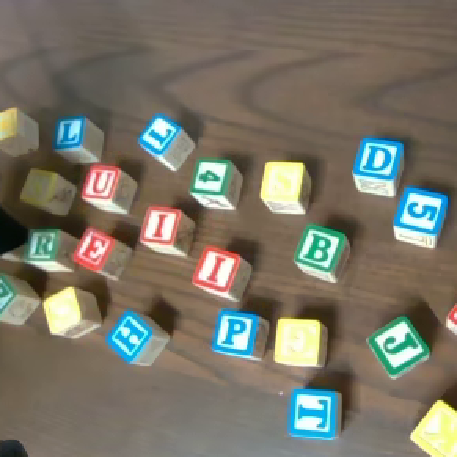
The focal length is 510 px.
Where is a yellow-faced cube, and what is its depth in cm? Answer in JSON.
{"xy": [300, 335], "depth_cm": 34.7}
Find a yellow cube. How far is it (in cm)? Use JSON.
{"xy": [446, 432], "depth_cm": 30.8}
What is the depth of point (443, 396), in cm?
34.0
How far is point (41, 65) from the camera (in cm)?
52.0
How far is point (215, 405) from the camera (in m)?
0.38
